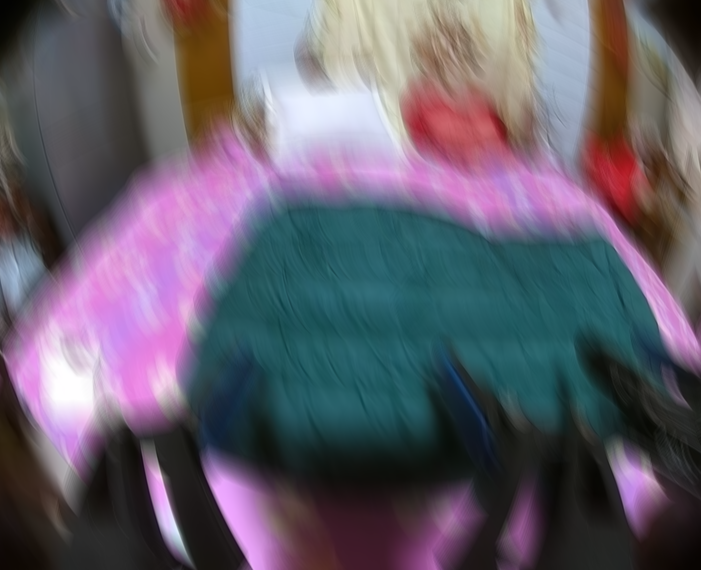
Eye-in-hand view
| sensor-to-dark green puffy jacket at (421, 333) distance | 0.154 m. |
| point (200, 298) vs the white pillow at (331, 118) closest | Point (200, 298). |
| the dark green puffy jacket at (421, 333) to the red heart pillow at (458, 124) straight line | 1.052 m. |
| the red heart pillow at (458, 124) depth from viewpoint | 0.864 m. |
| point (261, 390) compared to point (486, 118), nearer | Point (261, 390). |
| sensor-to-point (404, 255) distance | 0.192 m. |
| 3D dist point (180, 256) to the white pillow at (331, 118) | 0.636 m. |
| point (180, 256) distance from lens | 0.380 m. |
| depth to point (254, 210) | 0.488 m. |
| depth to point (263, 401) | 0.134 m. |
